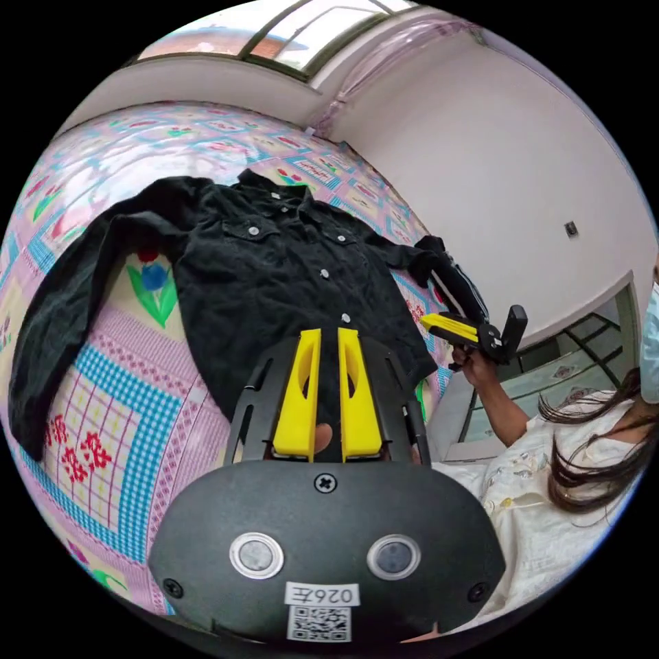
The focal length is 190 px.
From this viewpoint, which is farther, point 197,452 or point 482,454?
point 482,454

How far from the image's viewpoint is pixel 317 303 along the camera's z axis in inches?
13.68

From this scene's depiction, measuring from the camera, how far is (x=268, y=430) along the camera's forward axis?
0.218 feet

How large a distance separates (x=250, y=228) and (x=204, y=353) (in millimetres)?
264

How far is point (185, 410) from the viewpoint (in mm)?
182

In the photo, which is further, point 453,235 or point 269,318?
point 453,235

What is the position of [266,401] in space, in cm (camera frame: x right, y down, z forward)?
(-2.8, 2.7, 7.6)

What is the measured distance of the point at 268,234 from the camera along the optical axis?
341 millimetres

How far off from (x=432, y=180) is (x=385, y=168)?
0.446 m

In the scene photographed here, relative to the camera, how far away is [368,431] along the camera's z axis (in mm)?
69

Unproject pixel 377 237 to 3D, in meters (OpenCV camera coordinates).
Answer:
(0.152, -0.337, 0.606)

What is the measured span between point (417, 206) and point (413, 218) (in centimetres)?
12.9

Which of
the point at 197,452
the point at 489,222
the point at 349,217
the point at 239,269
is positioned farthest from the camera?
the point at 489,222

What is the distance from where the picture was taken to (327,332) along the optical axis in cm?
33.0

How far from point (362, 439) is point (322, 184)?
2.846 feet

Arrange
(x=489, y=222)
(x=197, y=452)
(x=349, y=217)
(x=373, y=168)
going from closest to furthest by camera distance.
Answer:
(x=197, y=452) < (x=349, y=217) < (x=489, y=222) < (x=373, y=168)

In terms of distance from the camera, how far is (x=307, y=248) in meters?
0.385

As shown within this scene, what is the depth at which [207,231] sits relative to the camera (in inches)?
10.62

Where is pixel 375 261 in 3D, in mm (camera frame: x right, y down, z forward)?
(123, -216, 531)

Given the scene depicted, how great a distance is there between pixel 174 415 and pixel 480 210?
5.685ft

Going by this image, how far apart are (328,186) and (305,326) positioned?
0.693 m

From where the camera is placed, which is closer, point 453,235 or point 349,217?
point 349,217

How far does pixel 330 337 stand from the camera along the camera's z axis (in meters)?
0.329
